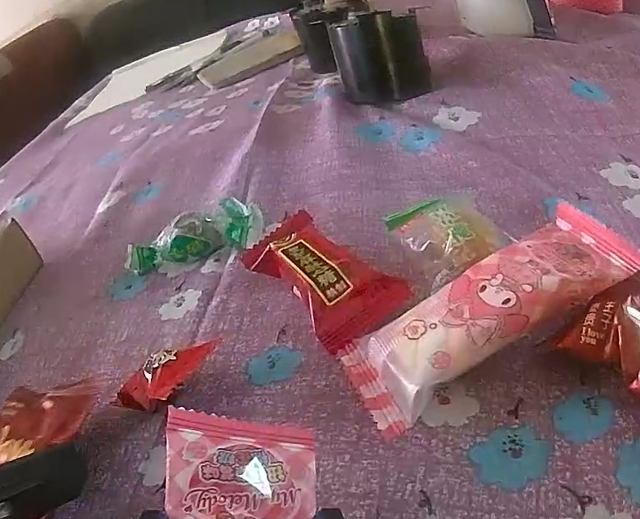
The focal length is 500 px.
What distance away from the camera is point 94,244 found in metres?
0.280

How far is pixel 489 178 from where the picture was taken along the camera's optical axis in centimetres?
21.9

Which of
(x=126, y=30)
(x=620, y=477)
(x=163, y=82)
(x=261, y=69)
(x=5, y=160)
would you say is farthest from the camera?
(x=126, y=30)

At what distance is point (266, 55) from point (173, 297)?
13.56 inches

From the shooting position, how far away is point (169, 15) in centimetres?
146.6

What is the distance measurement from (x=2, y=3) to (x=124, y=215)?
2114 millimetres

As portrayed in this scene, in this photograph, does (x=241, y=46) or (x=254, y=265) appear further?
(x=241, y=46)

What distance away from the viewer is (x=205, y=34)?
4.783 ft

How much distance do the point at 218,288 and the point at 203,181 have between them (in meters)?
0.105

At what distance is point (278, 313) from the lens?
18.7 cm

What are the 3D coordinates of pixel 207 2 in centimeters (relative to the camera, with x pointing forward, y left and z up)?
(142.0, 30.5, 83.6)

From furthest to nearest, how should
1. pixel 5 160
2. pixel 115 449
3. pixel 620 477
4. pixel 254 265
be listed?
pixel 5 160, pixel 254 265, pixel 115 449, pixel 620 477

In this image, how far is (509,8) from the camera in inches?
13.93

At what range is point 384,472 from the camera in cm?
12.7

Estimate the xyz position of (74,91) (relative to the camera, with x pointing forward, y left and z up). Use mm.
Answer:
(1617, 840, 664)

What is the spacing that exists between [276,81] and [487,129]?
0.220m

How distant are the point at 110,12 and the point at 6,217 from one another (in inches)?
59.84

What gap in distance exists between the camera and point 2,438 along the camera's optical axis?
141 millimetres

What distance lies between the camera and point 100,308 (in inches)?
8.87

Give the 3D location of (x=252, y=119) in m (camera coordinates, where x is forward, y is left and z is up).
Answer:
(0.344, 0.044, 0.100)

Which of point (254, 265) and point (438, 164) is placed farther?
point (438, 164)

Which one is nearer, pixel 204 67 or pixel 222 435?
pixel 222 435

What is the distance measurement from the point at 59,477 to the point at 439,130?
240 mm
